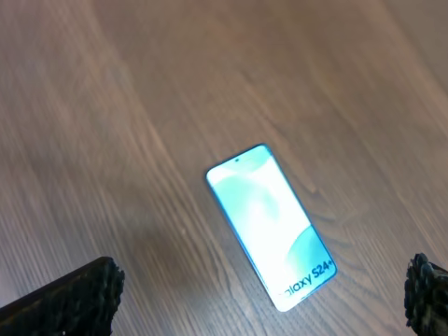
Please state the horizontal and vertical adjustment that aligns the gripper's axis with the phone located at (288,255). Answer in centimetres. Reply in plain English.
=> The in-plane displacement from the gripper axis to the phone located at (288,255) amounts to 2.2 cm right and 14.2 cm down.
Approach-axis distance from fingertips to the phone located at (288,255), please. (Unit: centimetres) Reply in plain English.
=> Along where the gripper points, the separation between its tips and the phone located at (288,255) is 16.7 cm.
